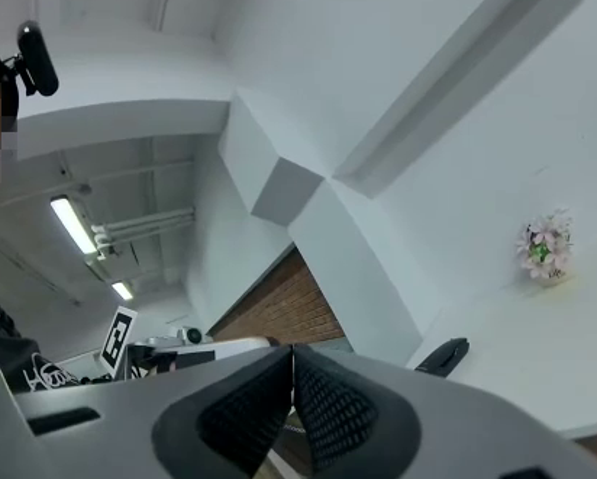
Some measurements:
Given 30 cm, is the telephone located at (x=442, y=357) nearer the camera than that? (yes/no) no
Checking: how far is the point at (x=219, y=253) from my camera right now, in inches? 94.4 in
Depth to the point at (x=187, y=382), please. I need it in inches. 2.6 in
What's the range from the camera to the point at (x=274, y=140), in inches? 33.8 in
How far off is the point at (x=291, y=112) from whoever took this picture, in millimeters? 971 mm
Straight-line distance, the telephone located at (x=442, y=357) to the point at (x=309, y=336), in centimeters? 133.5 cm
